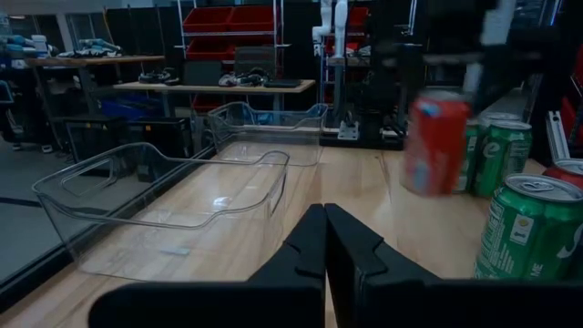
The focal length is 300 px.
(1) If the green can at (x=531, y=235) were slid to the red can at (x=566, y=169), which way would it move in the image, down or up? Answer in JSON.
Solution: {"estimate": "up"}
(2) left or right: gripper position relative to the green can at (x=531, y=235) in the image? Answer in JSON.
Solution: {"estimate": "left"}
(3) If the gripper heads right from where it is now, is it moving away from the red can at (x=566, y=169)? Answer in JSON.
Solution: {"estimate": false}
